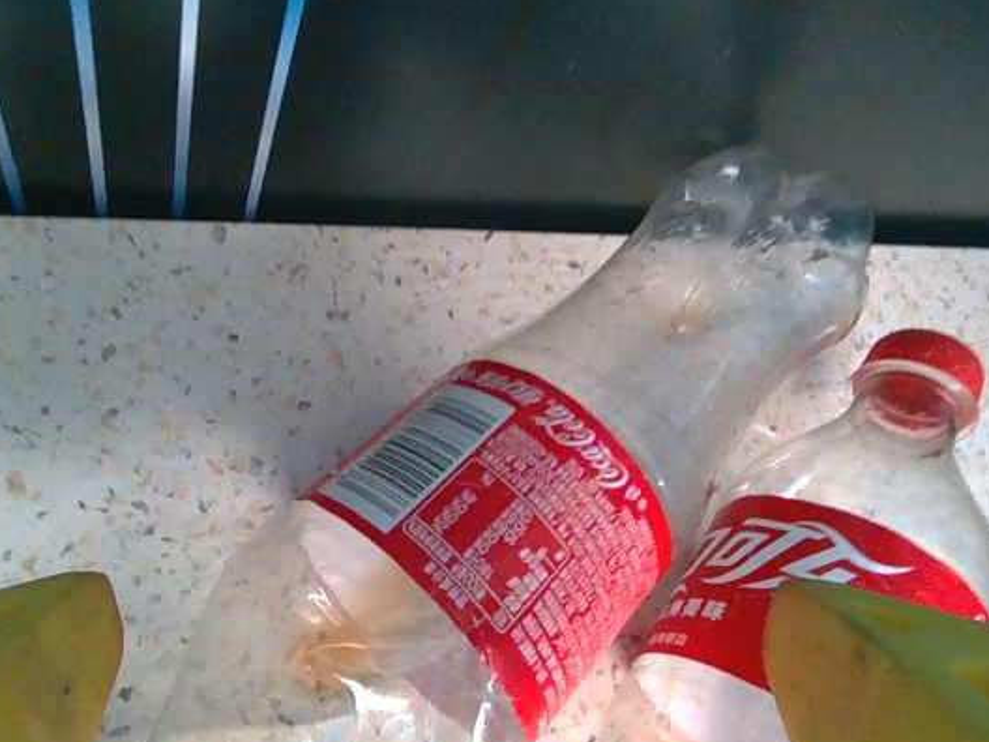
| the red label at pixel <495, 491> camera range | 4.8 inches |
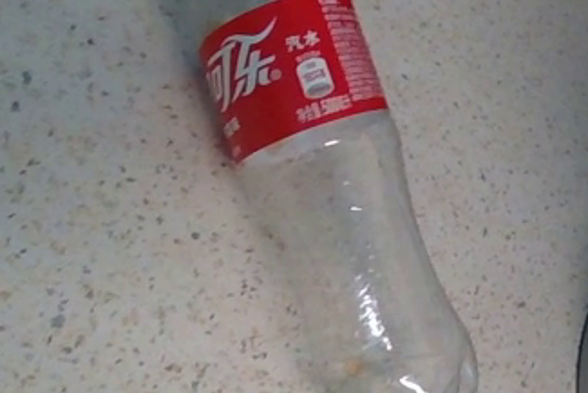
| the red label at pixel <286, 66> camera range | 9.5 inches |
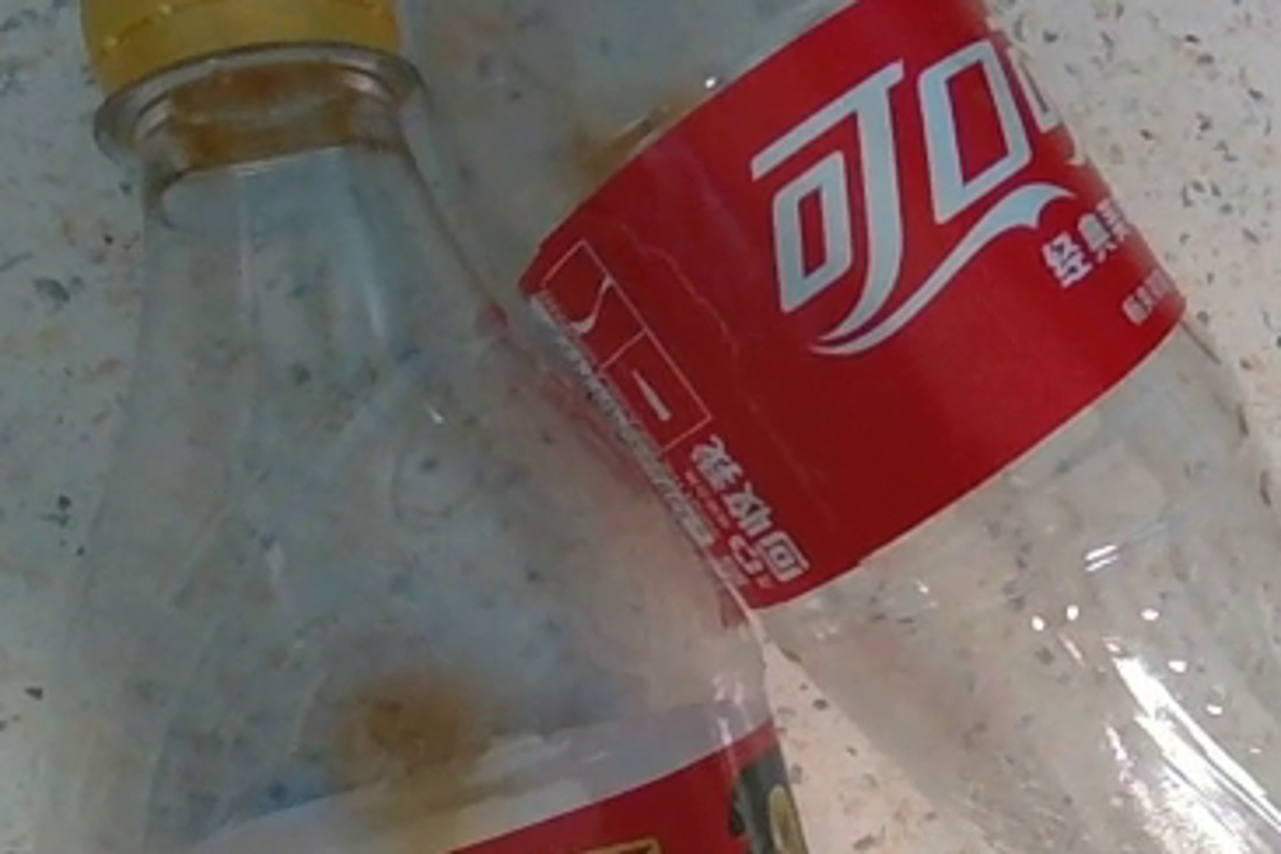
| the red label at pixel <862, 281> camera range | 5.2 inches |
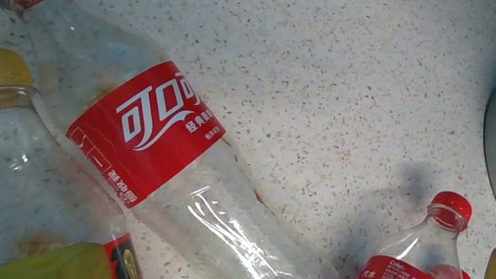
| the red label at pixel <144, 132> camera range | 6.6 inches |
